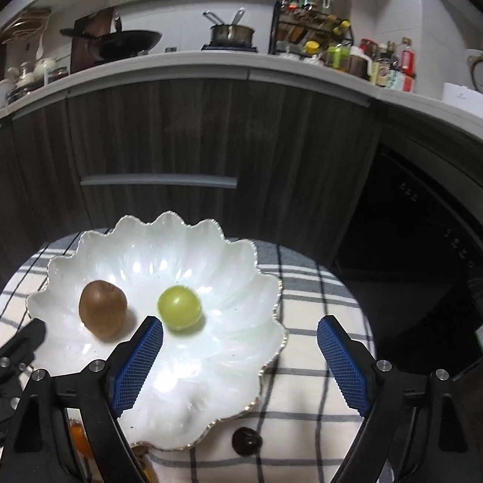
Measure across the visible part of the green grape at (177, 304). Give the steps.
Actual span ≈ 4.7 cm
Endpoints: (169, 287), (189, 327)
Span in the image = √((189 - 169)² + (327 - 287)²) = 45 px
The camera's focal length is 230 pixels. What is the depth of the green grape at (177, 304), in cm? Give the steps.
Distance from the camera = focal length · actual span / span in the image = 230 · 4.7 / 45 = 24.0 cm
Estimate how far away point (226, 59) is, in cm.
41.7
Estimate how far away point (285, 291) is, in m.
0.313
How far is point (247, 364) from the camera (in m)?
0.202
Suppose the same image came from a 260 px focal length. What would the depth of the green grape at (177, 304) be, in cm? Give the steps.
Distance from the camera = focal length · actual span / span in the image = 260 · 4.7 / 45 = 27.2 cm
